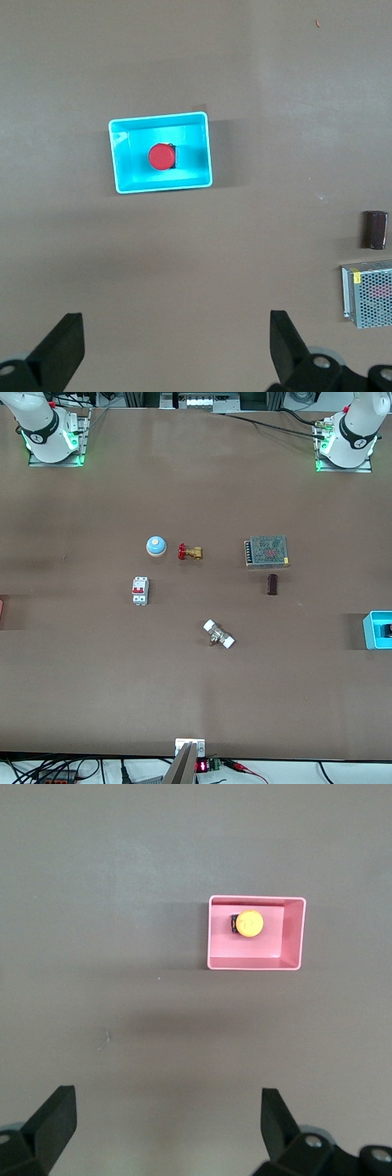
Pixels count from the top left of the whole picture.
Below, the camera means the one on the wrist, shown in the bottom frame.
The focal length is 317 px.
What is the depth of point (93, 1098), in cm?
58.4
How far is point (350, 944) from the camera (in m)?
0.557
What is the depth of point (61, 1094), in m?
0.137
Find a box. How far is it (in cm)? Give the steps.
Location: (296, 942)
Edges: (208, 932), (302, 934)
Span in pixels = sqrt((302 - 208)^2 + (934 - 932)^2) = 94 px
Real span: about 15.0 cm
Distance = focal length * real span / span in pixels = 317 * 15.0 / 94 = 50.6 cm
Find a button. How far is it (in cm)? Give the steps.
Location: (249, 924)
Edges: (234, 923), (263, 923)
Span in pixels = 263 - 234 = 29 px
Real span: about 4.1 cm
Distance = focal length * real span / span in pixels = 317 * 4.1 / 29 = 44.8 cm
